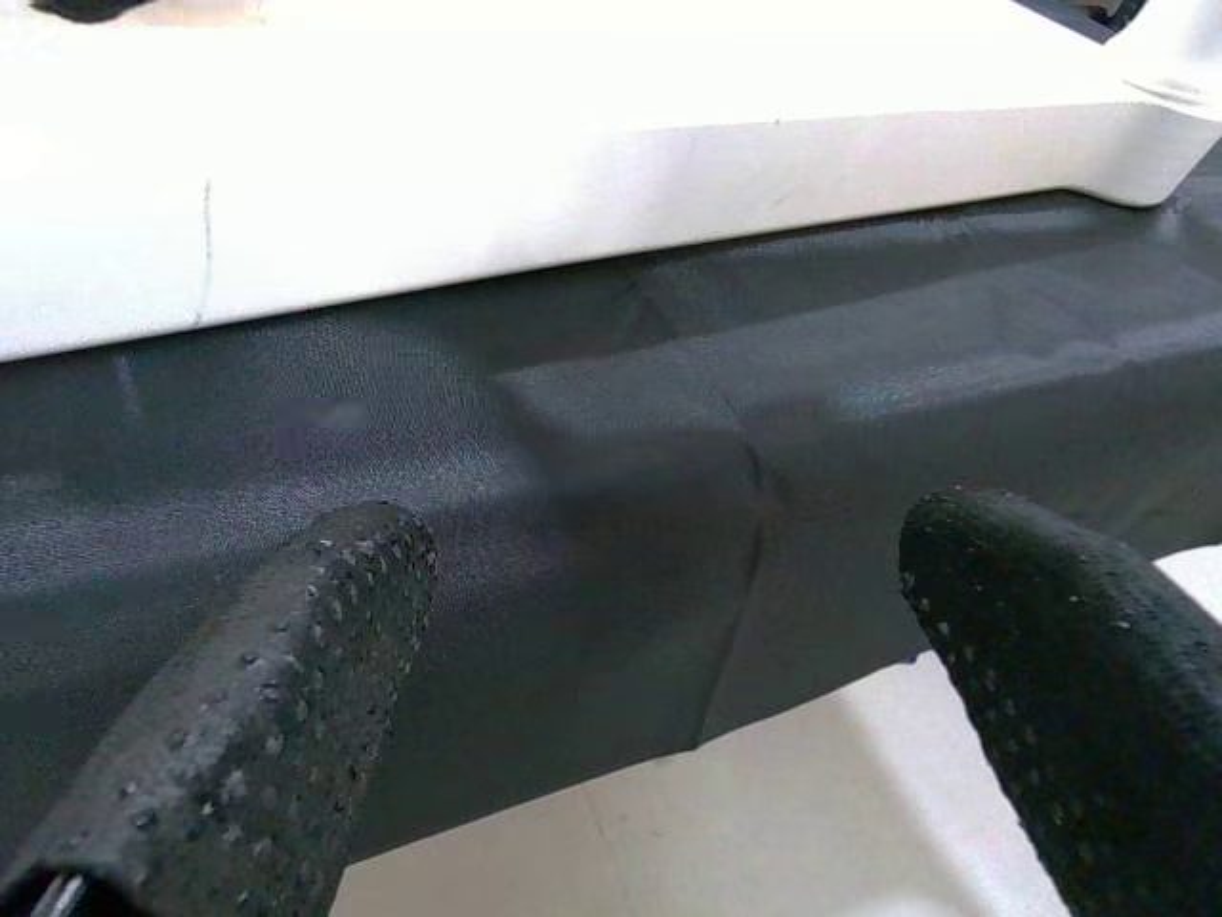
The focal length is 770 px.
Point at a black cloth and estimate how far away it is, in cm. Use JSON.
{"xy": [663, 457], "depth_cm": 15.7}
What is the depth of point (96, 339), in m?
0.141
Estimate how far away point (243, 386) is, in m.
0.146
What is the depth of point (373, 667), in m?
0.078
